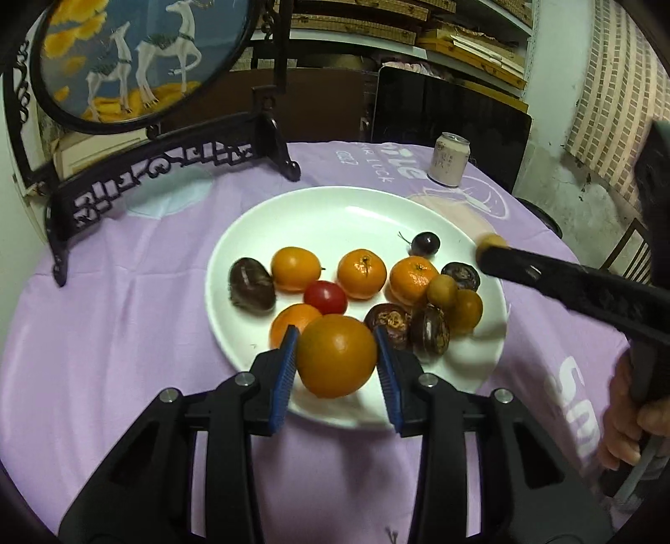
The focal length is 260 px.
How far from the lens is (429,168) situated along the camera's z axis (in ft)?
1.531

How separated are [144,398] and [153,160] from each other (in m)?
0.291

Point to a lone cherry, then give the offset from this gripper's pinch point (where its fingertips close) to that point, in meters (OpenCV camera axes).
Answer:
(426,244), offset (0.090, -0.056, 0.113)

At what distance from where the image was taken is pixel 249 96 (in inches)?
31.07

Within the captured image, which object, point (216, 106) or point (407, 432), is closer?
point (407, 432)

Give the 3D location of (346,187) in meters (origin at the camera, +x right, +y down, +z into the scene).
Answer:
(0.013, -0.091, 0.291)

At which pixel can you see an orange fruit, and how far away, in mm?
(337,356), 98 mm

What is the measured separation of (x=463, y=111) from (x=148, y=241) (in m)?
1.224

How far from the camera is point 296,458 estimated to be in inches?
4.95

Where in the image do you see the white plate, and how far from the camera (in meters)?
(235, 251), 0.210 meters

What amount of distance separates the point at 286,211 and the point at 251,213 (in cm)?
4.1

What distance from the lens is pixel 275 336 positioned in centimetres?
15.2

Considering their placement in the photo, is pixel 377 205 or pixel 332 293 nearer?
pixel 332 293

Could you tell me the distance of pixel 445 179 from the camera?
409mm

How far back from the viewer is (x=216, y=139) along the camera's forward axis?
0.310 m

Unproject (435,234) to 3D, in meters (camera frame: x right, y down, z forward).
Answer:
(0.112, -0.035, 0.272)

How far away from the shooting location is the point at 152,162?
10.35 inches

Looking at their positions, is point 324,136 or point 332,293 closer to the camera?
point 332,293

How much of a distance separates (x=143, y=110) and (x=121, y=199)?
164 mm

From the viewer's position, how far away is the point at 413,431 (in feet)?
0.211
